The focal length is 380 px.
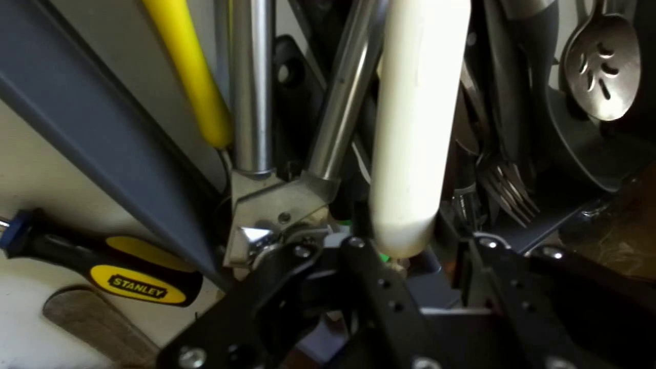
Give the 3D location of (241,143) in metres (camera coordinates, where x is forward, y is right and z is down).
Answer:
(0.160, -0.038, -0.018)

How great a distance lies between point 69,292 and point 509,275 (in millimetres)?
223

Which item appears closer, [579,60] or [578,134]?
[579,60]

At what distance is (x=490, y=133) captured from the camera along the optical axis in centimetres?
26.3

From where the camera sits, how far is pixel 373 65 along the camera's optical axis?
160 mm

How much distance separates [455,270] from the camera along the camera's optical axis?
0.138m

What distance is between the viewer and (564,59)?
0.272 meters

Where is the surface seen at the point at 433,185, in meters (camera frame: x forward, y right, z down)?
(0.146, 0.040, 0.000)

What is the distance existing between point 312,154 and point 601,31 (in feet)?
0.799

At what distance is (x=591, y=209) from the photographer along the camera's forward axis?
31.7 cm

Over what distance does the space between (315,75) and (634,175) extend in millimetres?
295

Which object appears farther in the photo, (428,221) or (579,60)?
(579,60)

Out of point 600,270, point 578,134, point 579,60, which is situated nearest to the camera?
point 600,270

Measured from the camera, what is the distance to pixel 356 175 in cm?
22.3

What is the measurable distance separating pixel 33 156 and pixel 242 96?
4.16 inches

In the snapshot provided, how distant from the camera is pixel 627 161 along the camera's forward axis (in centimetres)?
31.4

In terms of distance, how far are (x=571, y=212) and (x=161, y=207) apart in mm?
304

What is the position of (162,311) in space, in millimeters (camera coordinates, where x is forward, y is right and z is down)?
(247, -111, 83)

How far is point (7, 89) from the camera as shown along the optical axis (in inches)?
4.41

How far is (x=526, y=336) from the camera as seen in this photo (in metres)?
0.077

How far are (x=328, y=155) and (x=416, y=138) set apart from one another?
1.83 inches

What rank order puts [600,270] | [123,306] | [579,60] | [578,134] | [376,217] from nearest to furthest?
[600,270]
[376,217]
[123,306]
[579,60]
[578,134]

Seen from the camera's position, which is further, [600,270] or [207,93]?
[207,93]
